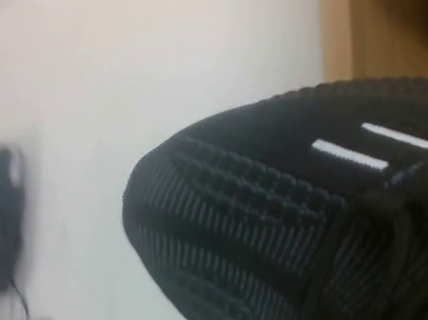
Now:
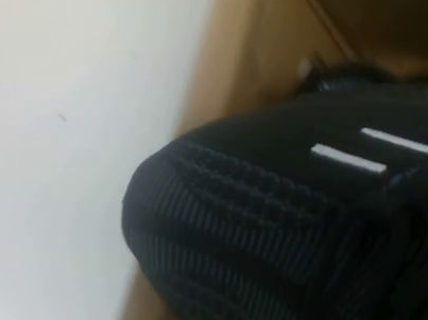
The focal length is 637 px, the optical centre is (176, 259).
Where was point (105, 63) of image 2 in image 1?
[240, 71]
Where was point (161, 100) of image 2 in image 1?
[294, 72]
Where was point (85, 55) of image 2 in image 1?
[222, 74]
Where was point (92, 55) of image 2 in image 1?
[228, 71]
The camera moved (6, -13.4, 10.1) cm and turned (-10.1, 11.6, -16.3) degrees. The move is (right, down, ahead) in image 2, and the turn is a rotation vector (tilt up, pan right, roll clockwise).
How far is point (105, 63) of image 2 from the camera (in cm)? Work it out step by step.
Same point in image 1: (240, 71)
Lens distortion: small
Without the rotation = (240, 71) rotated by (10.1, -11.6, 16.3) degrees = (182, -47)
Shift in y = -47 - 63 = -110 px
Pixels from centre = -47 - 259 = -306 px
Depth = (focal length * move down - pixels from centre * move ahead) / shift = (637 * (-13.4) - (-306) * 10.1) / (-110) = (-8535.8 - (-3090.6)) / (-110) = -5445.2 / (-110) = 49.5 cm
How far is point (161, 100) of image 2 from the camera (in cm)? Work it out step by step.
Same point in image 1: (294, 72)
Lens distortion: small
Without the rotation = (294, 72) rotated by (10.1, -11.6, 16.3) degrees = (234, -25)
Shift in y = -25 - 100 = -125 px
Pixels from centre = -25 - 259 = -284 px
Depth = (focal length * move down - pixels from centre * move ahead) / shift = (637 * (-13.4) - (-284) * 10.1) / (-125) = (-8535.8 - (-2868.4)) / (-125) = -5667.4 / (-125) = 45.3 cm
